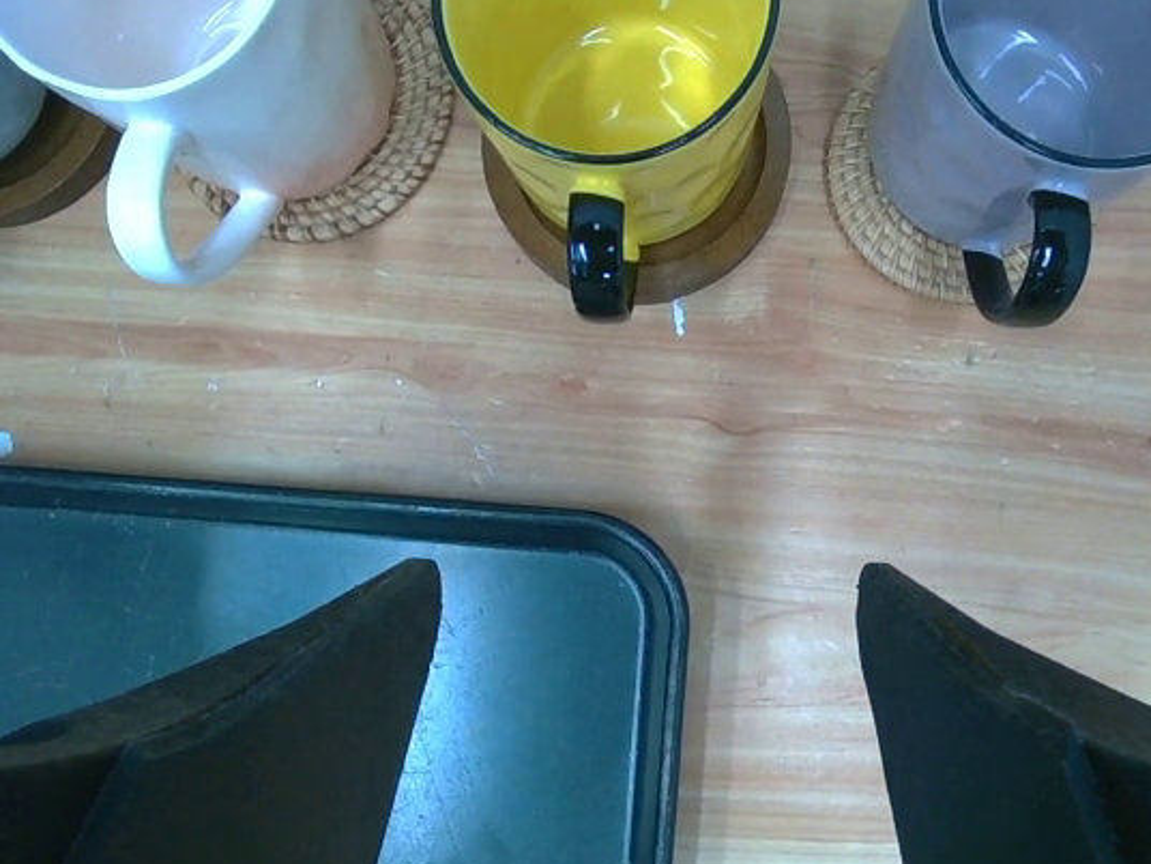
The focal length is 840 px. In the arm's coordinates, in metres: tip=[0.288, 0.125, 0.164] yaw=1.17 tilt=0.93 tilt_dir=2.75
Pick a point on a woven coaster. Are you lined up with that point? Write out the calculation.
Woven coaster: pixel (409, 117)
Spot straight below the gripper: (665, 561)
Error right in the image ~ -0.093 m
Error up in the image ~ 0.159 m
Image right, in the arm's axes = (cos(yaw), sin(yaw)) = (cos(1.17), sin(1.17)) = (0.390, 0.921)
Image up, in the arm's axes = (-sin(yaw), cos(yaw)) = (-0.921, 0.390)
Move = error right * image right + error up * image up = -0.093 * (0.390, 0.921) + 0.159 * (-0.921, 0.390) = (-0.183, -0.024) m
New position = tip + move = (0.288, 0.125) + (-0.183, -0.024) = (0.105, 0.101) m
Length of the move = sqrt((-0.183)**2 + (-0.024)**2) = 0.185 m
Lined up (within 0.02 m)? 0.185 >= 0.02, so no
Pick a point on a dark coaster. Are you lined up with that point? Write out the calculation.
Dark coaster: pixel (731, 203)
Spot straight below the gripper: (665, 561)
Error right in the image ~ 0.022 m
Error up in the image ~ 0.123 m
Image right, in the arm's axes = (cos(yaw), sin(yaw)) = (cos(1.17), sin(1.17)) = (0.390, 0.921)
Image up, in the arm's axes = (-sin(yaw), cos(yaw)) = (-0.921, 0.390)
Move = error right * image right + error up * image up = 0.022 * (0.390, 0.921) + 0.123 * (-0.921, 0.390) = (-0.105, 0.068) m
New position = tip + move = (0.288, 0.125) + (-0.105, 0.068) = (0.183, 0.193) m
Length of the move = sqrt((-0.105)**2 + 0.068**2) = 0.125 m
Lined up (within 0.02 m)? 0.125 >= 0.02, so no
